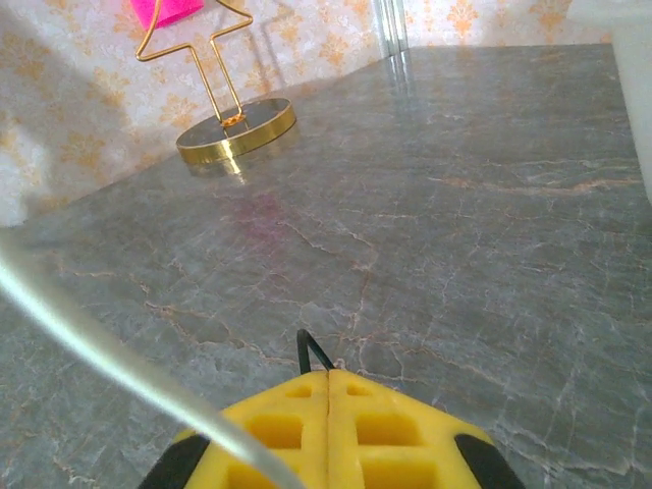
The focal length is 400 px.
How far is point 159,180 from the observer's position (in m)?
0.456

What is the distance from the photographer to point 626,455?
122 millimetres

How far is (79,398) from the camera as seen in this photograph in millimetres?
205

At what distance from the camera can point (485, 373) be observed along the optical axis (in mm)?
156

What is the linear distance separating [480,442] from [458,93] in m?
0.428

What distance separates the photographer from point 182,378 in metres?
0.197

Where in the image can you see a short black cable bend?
[304, 342]

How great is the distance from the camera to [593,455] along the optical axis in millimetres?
123

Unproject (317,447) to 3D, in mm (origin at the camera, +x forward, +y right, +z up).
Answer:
(61, -2, -32)

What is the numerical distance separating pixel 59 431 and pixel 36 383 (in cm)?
5.1

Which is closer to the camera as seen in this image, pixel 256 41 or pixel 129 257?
pixel 129 257

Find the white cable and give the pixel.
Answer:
[103, 351]

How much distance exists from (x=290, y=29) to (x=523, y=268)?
584 millimetres

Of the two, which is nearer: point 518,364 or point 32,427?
point 518,364

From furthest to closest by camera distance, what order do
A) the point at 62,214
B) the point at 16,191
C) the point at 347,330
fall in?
the point at 16,191
the point at 62,214
the point at 347,330

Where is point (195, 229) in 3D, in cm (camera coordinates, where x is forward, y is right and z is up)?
(32.9, -11.2, 0.9)

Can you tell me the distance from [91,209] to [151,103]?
207 mm

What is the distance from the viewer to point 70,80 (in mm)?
514

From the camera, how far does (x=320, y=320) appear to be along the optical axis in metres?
0.205

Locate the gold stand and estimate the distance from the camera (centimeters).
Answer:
(235, 126), 48.1 centimeters
